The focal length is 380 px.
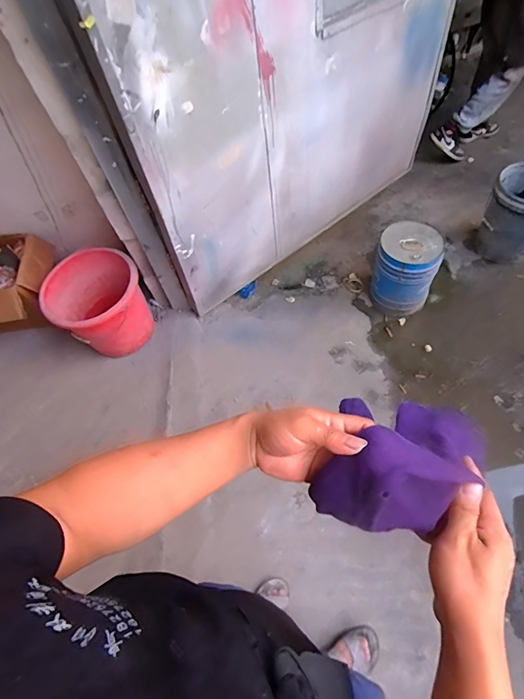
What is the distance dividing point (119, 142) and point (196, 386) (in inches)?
36.97

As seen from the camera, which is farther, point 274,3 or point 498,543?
point 274,3

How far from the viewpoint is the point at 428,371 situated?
173.1 cm

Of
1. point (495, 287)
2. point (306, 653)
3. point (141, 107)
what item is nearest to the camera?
point (306, 653)

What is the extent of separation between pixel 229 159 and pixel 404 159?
1282 millimetres

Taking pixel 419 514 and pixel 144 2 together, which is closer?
pixel 419 514

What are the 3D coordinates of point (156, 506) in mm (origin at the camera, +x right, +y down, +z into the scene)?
(-104, 154, 376)

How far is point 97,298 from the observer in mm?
1718

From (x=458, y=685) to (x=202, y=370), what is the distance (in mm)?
1460

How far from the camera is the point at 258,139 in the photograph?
137.6 centimetres

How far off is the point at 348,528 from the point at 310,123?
59.78 inches

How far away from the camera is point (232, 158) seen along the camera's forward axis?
1335 mm

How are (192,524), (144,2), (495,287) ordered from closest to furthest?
(144,2)
(192,524)
(495,287)

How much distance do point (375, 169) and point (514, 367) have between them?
119.3cm

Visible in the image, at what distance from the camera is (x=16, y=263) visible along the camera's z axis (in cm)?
162.5

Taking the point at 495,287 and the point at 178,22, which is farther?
the point at 495,287

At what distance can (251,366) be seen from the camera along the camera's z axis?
1.694 metres

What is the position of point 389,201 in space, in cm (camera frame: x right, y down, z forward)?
(80.7, -93.7, 242.4)

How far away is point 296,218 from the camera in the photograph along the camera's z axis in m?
1.811

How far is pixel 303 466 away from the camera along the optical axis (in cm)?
39.8

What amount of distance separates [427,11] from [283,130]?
790mm

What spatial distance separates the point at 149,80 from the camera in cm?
101.7

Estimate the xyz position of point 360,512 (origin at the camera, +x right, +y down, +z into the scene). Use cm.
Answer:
(9.0, 14.8, 34.8)
